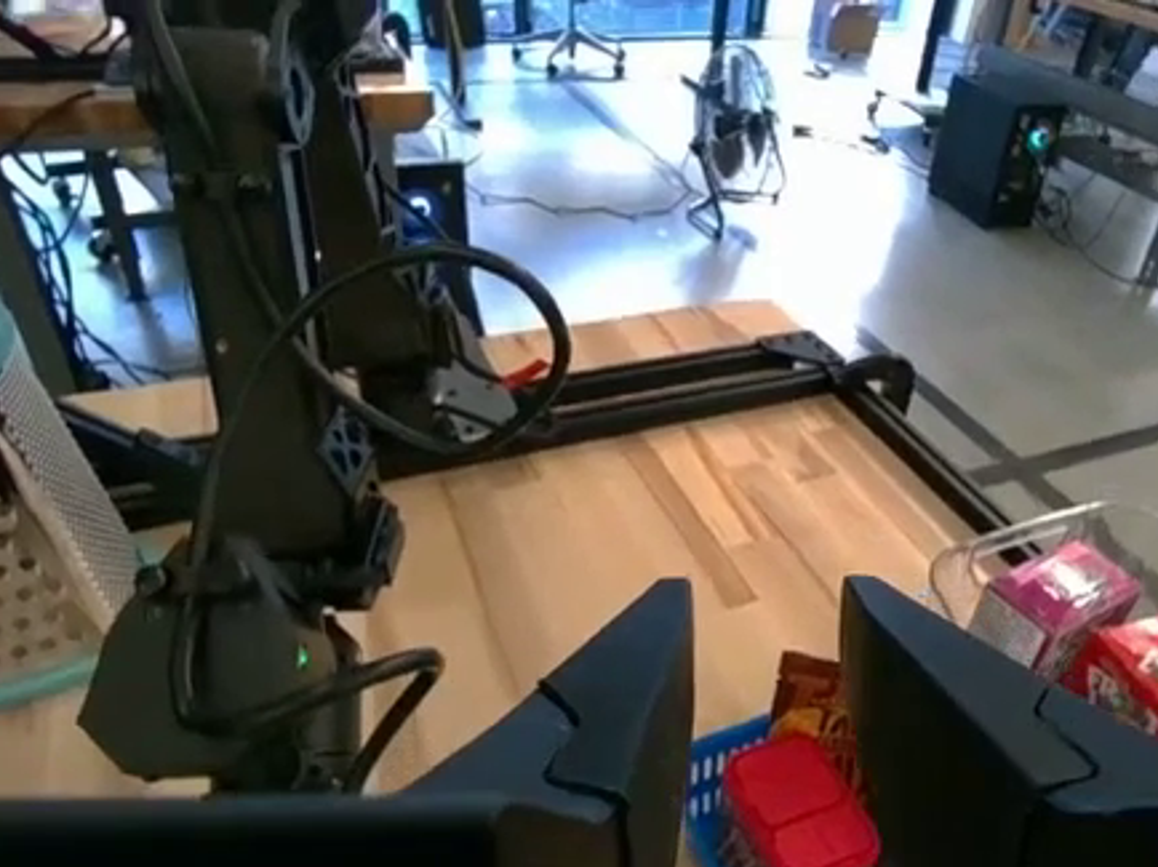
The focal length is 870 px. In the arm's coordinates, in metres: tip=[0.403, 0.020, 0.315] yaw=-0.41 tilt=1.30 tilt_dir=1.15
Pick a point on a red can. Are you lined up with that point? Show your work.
Red can: at (793, 812)
Going straight down, the gripper lands: below the picture
Offset right in the picture ≈ 0.033 m
Offset up in the picture ≈ 0.130 m
Picture right, in the arm's axes = (cos(yaw), sin(yaw)) = (cos(-0.41), sin(-0.41)) = (0.917, -0.399)
Picture up, in the arm's axes = (-sin(yaw), cos(yaw)) = (0.399, 0.917)
Move = offset right * picture right + offset up * picture up = 0.033 * (0.917, -0.399) + 0.130 * (0.399, 0.917) = (0.082, 0.106) m
Goal = tip + move = (0.403, 0.020) + (0.082, 0.106) = (0.485, 0.126) m
Length of the move = sqrt(0.082^2 + 0.106^2) = 0.134 m
Lined up (within 0.02 m)? 0.134 >= 0.02, so no
